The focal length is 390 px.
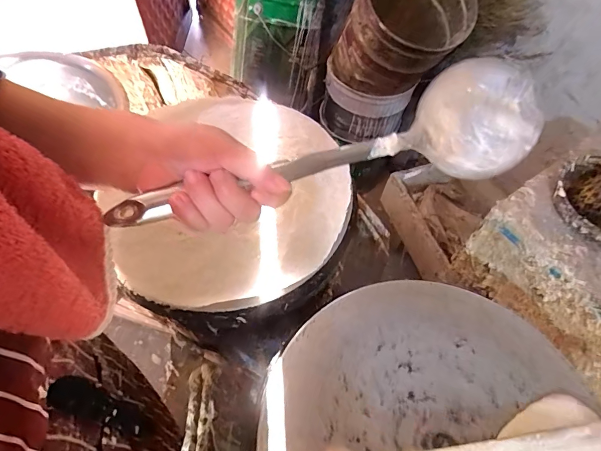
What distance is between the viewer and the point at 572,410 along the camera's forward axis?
0.436m

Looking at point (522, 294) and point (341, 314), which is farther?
point (522, 294)

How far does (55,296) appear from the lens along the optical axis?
220mm

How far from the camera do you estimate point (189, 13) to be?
2.365 metres

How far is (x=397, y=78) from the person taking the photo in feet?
3.606

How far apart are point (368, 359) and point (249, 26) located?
44.28 inches

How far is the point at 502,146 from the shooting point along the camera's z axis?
33.3 centimetres

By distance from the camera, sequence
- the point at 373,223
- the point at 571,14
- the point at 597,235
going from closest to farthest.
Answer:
the point at 597,235 < the point at 373,223 < the point at 571,14

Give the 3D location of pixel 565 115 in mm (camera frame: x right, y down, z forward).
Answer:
(740, -306, 1112)

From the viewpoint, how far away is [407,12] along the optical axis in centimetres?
120.0

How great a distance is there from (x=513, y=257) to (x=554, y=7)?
78.2cm

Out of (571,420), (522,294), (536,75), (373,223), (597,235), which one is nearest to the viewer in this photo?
(571,420)

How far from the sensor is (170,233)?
54.7cm

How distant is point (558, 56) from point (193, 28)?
6.569 feet

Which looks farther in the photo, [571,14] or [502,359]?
[571,14]

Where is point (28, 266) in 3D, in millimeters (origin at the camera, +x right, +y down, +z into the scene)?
(-139, 21, 200)

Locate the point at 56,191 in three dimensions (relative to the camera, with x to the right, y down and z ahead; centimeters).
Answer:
(-15.1, -2.1, 24.1)

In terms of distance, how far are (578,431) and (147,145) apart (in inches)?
19.62

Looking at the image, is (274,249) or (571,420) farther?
(274,249)

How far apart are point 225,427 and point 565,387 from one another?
0.459 meters

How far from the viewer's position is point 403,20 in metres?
1.228

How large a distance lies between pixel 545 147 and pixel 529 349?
2.955ft

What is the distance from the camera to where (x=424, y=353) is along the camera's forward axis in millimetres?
475
